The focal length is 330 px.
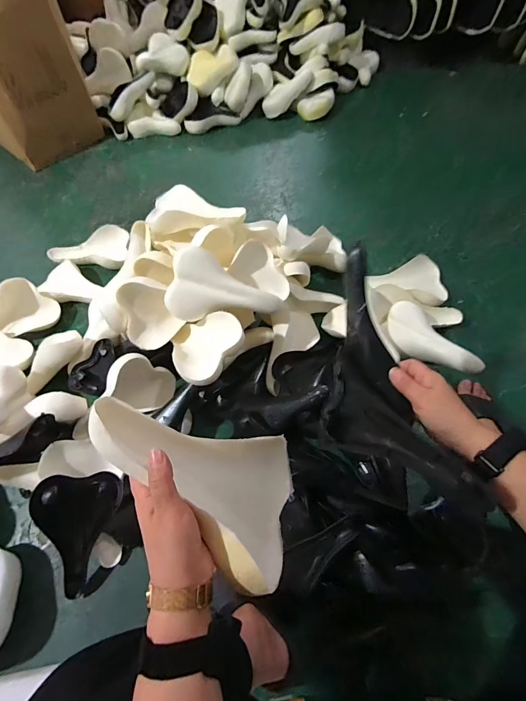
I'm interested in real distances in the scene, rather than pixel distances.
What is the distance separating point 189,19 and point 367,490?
1949mm

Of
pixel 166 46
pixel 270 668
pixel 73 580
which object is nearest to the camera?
pixel 270 668

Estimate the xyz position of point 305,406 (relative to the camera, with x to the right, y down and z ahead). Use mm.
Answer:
(89, 115, 682)

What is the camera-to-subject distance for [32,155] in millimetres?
1354

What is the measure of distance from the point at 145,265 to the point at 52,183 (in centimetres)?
94.1

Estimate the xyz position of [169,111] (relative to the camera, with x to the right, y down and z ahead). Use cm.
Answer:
(-41.5, -106.1, 147.0)

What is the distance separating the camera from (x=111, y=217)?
123.6 centimetres

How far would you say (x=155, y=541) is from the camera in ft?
0.96

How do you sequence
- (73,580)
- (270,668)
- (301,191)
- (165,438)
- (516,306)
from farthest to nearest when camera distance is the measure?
(301,191), (516,306), (73,580), (270,668), (165,438)

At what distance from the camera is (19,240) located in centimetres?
120.0

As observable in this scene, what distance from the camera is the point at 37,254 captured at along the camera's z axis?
1157 millimetres

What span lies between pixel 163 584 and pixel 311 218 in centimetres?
115.1

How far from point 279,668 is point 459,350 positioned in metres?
0.72

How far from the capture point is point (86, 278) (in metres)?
1.04

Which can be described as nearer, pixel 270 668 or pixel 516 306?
pixel 270 668

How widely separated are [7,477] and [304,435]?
2.046 feet

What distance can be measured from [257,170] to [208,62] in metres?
0.63

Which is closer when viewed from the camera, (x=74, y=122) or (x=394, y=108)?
(x=74, y=122)

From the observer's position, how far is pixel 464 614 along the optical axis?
0.56 meters

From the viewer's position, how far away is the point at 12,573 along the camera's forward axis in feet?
2.14

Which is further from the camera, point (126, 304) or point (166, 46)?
point (166, 46)

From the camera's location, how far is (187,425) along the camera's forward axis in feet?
2.52

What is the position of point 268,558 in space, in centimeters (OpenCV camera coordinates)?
(0.7, 23.7, 37.6)
